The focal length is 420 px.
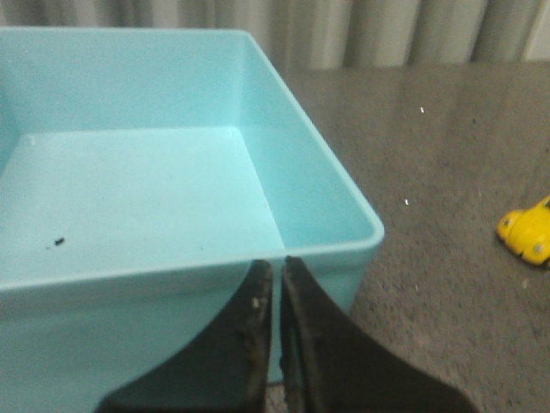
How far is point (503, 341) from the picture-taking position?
10.74 inches

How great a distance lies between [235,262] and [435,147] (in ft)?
1.273

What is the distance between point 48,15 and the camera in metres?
0.529

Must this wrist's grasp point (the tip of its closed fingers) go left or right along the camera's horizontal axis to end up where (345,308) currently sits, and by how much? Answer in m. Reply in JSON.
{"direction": "right", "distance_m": 0.034}

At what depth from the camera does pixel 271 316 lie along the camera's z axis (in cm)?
8.9

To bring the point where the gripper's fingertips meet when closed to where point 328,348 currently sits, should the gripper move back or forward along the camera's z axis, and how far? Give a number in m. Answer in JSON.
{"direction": "back", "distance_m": 0.048}

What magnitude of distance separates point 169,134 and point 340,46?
346 mm

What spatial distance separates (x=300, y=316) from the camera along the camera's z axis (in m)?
0.080

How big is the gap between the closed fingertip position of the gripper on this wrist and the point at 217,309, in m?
0.072

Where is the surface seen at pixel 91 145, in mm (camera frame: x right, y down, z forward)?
(-176, -42, 409)

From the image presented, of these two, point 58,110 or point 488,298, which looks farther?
point 58,110

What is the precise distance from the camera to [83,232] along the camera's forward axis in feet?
1.021

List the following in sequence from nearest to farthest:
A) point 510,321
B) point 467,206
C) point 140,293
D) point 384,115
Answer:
point 140,293 < point 510,321 < point 467,206 < point 384,115

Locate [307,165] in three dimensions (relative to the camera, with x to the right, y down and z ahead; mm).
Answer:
(20, -15, 269)

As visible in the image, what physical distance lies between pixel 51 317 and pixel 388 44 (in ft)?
2.153

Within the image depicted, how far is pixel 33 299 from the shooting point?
15.3 cm

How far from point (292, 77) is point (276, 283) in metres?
0.563

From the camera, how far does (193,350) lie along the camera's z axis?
0.068 m

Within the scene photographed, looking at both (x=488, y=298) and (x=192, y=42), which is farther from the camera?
(x=192, y=42)

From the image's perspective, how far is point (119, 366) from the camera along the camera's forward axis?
0.617ft

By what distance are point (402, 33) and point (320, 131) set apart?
301 millimetres

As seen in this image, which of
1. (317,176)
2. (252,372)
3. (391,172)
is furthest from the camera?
(391,172)

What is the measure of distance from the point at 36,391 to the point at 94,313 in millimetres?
56

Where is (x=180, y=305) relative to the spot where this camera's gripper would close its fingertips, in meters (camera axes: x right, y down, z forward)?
(-0.039, 0.015, 0.058)

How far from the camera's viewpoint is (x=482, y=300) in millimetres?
300

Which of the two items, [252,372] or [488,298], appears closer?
[252,372]

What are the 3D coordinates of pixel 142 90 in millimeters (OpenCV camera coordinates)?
(-132, -97, 420)
